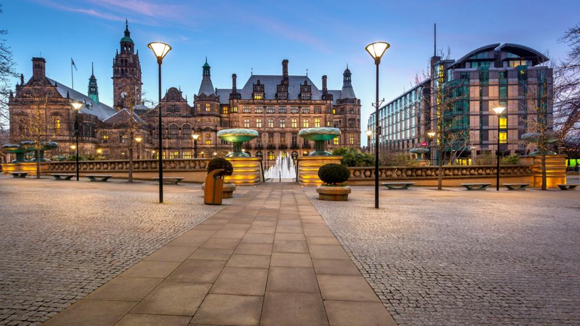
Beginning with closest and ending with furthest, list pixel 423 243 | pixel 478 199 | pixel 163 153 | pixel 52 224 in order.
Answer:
pixel 423 243 < pixel 52 224 < pixel 478 199 < pixel 163 153

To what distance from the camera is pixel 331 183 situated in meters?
13.4

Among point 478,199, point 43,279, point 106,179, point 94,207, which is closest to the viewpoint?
point 43,279

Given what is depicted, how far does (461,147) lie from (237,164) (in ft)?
133

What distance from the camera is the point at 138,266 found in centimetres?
448

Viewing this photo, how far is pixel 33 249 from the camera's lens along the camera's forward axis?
525 centimetres

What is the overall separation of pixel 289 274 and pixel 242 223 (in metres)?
3.87

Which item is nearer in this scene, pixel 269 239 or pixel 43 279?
pixel 43 279

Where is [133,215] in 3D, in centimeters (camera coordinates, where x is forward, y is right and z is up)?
(868, -468, -158)

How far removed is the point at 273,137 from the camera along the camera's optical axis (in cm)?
6606

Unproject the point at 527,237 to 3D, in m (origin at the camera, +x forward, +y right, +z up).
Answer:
(6.60, 5.39, -1.69)

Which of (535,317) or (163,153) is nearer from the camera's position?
(535,317)

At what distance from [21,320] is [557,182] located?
29786 millimetres

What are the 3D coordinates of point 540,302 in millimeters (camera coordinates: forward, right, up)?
(3436, 2961, -1653)

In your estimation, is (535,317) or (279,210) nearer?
(535,317)

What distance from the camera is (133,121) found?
78.3 ft

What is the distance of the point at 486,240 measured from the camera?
627cm

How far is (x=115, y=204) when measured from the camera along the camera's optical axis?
35.4 ft

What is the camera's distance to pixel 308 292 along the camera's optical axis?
3629 mm

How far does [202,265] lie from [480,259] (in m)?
4.70

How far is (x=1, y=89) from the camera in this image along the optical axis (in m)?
14.2

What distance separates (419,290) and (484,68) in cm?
6610

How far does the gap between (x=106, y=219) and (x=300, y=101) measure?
60.8 m
